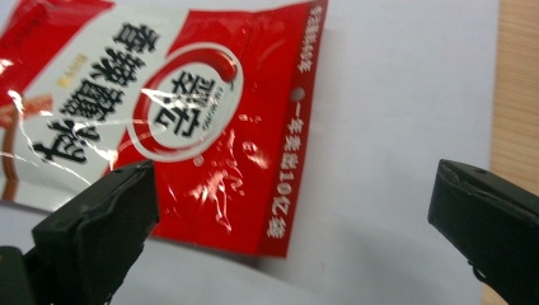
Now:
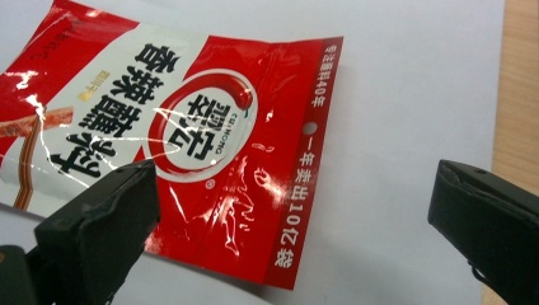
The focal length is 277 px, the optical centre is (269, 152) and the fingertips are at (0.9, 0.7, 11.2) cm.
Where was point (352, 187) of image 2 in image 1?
[345, 152]
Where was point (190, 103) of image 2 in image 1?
[174, 81]
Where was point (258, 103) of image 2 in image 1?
[243, 75]
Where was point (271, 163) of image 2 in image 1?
[259, 134]
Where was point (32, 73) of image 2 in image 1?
[6, 62]
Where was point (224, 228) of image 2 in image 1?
[214, 203]
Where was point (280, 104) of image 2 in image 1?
[266, 74]
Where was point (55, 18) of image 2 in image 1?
[28, 5]
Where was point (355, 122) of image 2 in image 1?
[345, 86]
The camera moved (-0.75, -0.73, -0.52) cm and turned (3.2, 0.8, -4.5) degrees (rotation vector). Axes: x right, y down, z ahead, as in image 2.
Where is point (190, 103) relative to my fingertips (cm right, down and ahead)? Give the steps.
Same point in image 1: (174, 81)
Lens distortion: small
Without the rotation = (174, 81) rotated by (-3.2, -0.8, 4.5) degrees = (176, 90)
Disparity in x = 176 - 190 = -14 px
Pixels from centre = 176 - 269 = -93 px
Depth = (focal length * move right - pixels from centre * move ahead) / disparity = (277 * (-0.75) - (-93) * (-0.52)) / (-14) = (-207.75 - 48.36) / (-14) = -256.11 / (-14) = 18.3 cm
Right of the camera = (x - centre x) * depth / focal length = (190 - 269) * 18.3 / 277 = -5.2 cm
Down from the camera = (y - centre y) * depth / focal length = (103 - 152) * 18.3 / 277 = -3.2 cm
Offset = (right, down, depth) - fingertips = (-5.2, -3.2, 18.3) - (0.9, 0.7, 11.2) = (-6.1, -3.9, 7.1) cm
Would closing now pinch that exact spot? no
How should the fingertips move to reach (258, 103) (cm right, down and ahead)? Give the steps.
Same point in image 1: (243, 75)
Lens distortion: small
Without the rotation = (243, 75) rotated by (-3.2, -0.8, 4.5) degrees = (245, 89)
Disparity in y = 89 - 103 = -14 px
Pixels from centre = 89 - 152 = -63 px
Depth = (focal length * move down - pixels from centre * move ahead) / disparity = (277 * (-0.73) - (-63) * (-0.52)) / (-14) = (-202.21 - 32.76) / (-14) = -234.97 / (-14) = 16.8 cm
Right of the camera = (x - centre x) * depth / focal length = (258 - 269) * 16.8 / 277 = -0.7 cm
Down from the camera = (y - centre y) * depth / focal length = (103 - 152) * 16.8 / 277 = -3.0 cm
Offset = (right, down, depth) - fingertips = (-0.7, -3.0, 16.8) - (0.9, 0.7, 11.2) = (-1.6, -3.7, 5.6) cm
Would closing now pinch that exact spot? no
